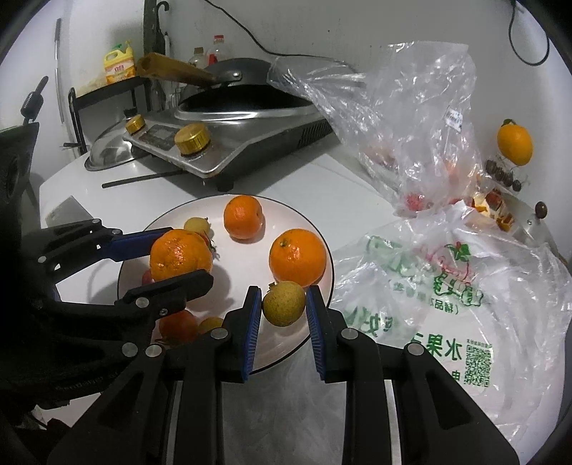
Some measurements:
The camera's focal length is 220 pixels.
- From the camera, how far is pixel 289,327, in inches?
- 5.6 inches
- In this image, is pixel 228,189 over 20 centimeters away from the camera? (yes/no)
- yes
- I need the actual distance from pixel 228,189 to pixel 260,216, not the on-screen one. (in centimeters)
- 10.9 centimeters
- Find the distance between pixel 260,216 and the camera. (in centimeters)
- 20.1 centimeters
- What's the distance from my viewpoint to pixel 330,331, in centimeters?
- 8.1 centimeters
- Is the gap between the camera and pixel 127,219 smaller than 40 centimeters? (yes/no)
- yes
